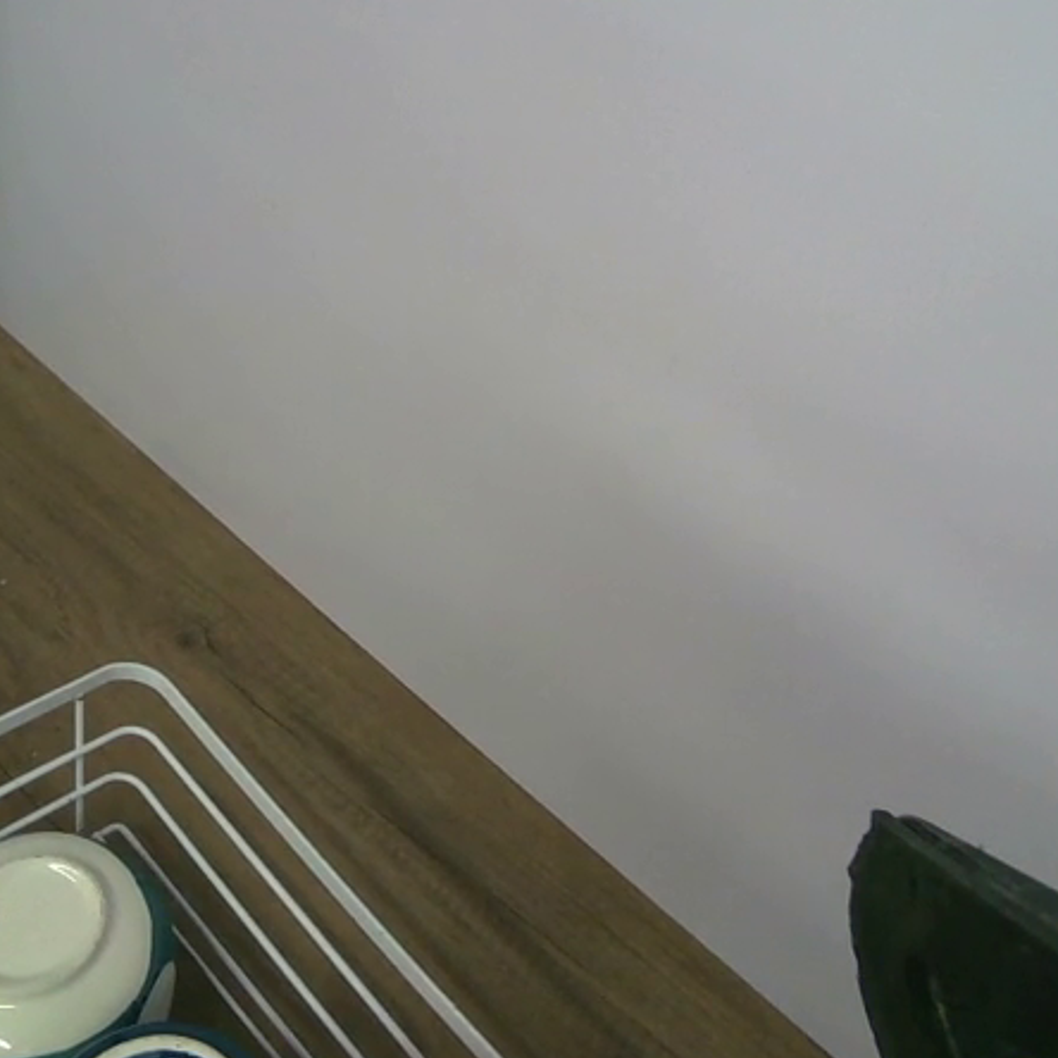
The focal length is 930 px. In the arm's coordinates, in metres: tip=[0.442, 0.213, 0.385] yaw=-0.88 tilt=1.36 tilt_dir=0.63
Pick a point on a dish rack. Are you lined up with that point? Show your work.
Dish rack: at (268, 1013)
Going straight down, the gripper lands: below the picture
Gap right in the picture: about 0.039 m
Gap up in the picture: about 0.152 m
Picture right, in the arm's axes = (cos(yaw), sin(yaw)) = (cos(-0.88), sin(-0.88)) = (0.637, -0.771)
Picture up, in the arm's axes = (-sin(yaw), cos(yaw)) = (0.771, 0.637)
Move = gap right * picture right + gap up * picture up = 0.039 * (0.637, -0.771) + 0.152 * (0.771, 0.637) = (0.142, 0.067) m
New position = tip + move = (0.442, 0.213) + (0.142, 0.067) = (0.584, 0.280) m
Distance to move = sqrt(0.142^2 + 0.067^2) = 0.157 m
Lined up (within 0.02 m)? 0.157 >= 0.02, so no
